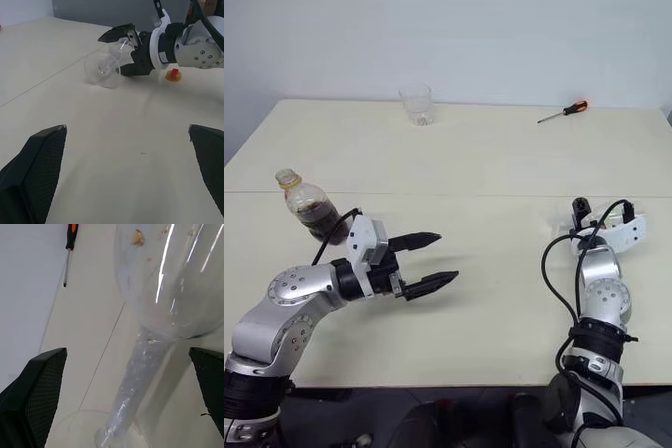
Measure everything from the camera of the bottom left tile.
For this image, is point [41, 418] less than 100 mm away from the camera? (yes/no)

Yes

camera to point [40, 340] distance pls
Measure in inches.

23.6

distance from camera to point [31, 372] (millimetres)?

68

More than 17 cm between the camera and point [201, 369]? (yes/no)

No

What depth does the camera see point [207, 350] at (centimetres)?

9.2

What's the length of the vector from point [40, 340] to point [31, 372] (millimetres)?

569

